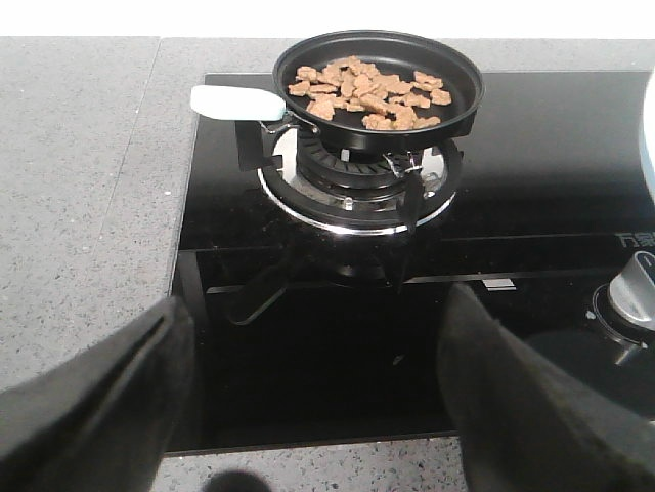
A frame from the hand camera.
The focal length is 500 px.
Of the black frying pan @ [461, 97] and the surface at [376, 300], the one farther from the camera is the black frying pan @ [461, 97].
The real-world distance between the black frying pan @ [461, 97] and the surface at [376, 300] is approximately 183 mm.
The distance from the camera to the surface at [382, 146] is 347 mm.
